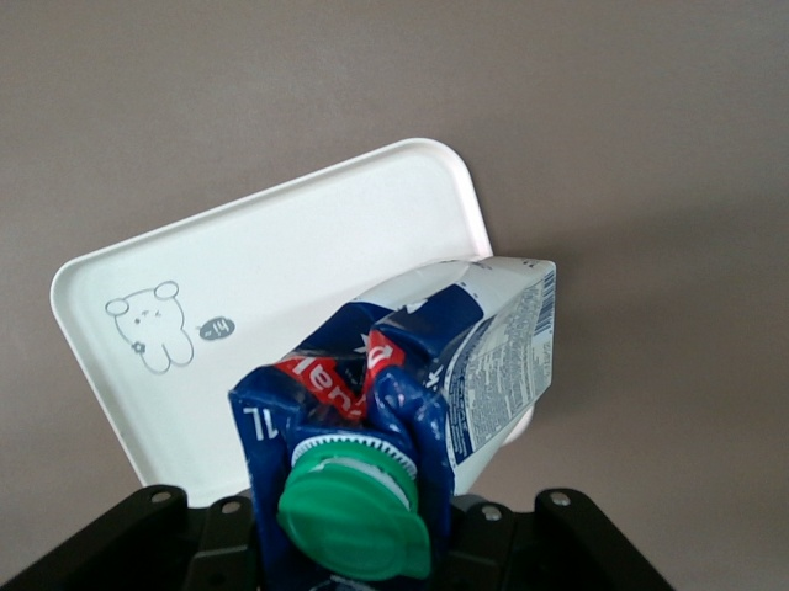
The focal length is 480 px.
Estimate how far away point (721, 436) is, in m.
0.341
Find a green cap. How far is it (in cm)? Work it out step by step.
Location: (349, 514)
Edges: (279, 510), (416, 510)
Size in pixels = 416 - 279 = 137 px
Actual size ≈ 2.8 cm
Distance = focal length · actual size / size in pixels = 480 · 2.8 / 137 = 9.8 cm
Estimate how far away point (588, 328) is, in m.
0.329
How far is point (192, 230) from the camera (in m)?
0.332
